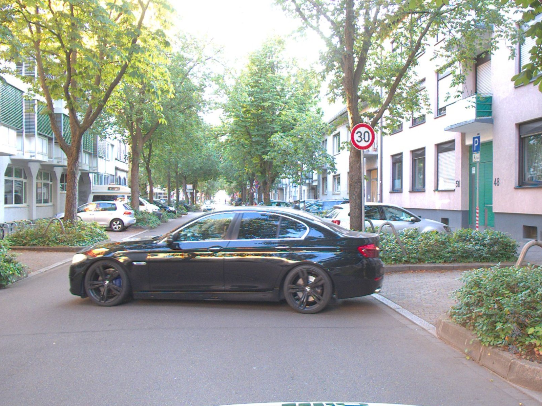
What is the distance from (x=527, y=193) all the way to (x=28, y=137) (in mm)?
23856

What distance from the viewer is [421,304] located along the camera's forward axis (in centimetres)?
814

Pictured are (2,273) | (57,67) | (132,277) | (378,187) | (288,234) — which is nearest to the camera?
(132,277)

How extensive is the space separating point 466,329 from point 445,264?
632 cm

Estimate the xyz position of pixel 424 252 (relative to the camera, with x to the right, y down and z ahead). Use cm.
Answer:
(359, 110, 1265)

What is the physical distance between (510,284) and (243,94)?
26.6 metres

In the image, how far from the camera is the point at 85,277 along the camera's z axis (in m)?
8.17

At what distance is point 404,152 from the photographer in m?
27.4

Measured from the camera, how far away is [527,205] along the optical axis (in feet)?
52.9

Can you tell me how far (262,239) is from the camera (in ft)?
25.5

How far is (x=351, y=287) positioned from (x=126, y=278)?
10.7 feet

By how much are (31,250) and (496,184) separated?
14999mm

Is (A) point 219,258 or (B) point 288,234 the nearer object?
(A) point 219,258

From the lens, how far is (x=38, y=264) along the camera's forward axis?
13926mm

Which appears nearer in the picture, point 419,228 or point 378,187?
point 419,228

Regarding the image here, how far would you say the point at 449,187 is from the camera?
22386 millimetres

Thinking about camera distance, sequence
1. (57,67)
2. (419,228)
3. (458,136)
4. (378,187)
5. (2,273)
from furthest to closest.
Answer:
1. (378,187)
2. (458,136)
3. (57,67)
4. (419,228)
5. (2,273)

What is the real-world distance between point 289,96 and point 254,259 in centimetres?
3014

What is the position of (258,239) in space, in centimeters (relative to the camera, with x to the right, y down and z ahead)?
(-18, 50, 781)

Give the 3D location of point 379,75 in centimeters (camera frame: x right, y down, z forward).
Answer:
(295, -332, 1479)

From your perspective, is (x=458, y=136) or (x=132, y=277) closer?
(x=132, y=277)

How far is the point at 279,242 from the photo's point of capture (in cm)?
784

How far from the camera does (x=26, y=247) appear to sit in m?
17.0
